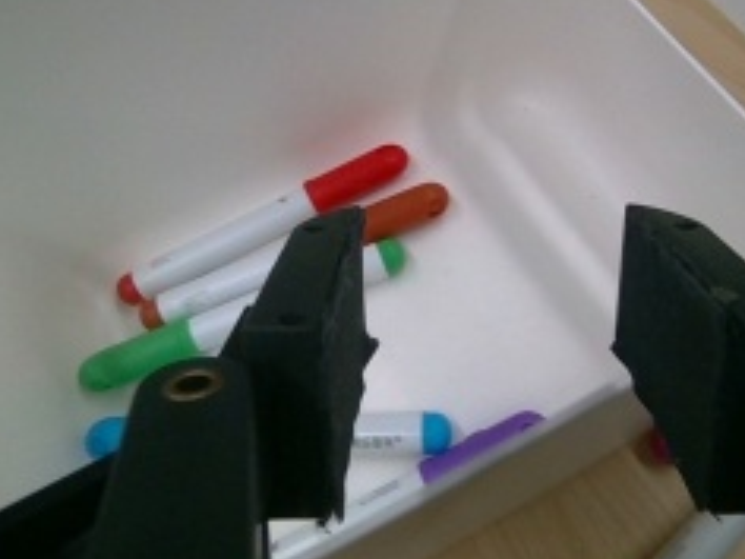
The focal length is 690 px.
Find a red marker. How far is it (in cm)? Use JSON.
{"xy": [355, 178], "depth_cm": 29.5}
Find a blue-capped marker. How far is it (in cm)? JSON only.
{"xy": [393, 434], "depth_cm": 24.9}
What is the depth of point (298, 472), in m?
0.08
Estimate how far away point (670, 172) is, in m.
0.25
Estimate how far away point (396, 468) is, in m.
0.25
